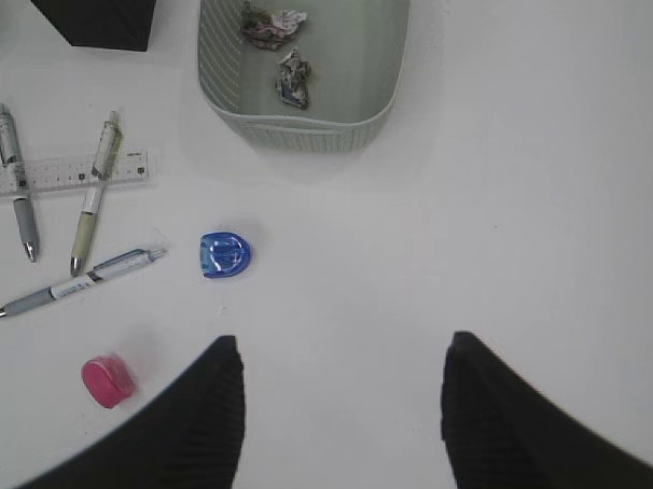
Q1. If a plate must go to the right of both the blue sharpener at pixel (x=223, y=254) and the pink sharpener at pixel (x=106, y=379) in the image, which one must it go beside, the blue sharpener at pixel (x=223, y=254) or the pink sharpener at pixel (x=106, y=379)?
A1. the blue sharpener

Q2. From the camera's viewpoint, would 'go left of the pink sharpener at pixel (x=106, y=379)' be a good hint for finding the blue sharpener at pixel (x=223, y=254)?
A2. no

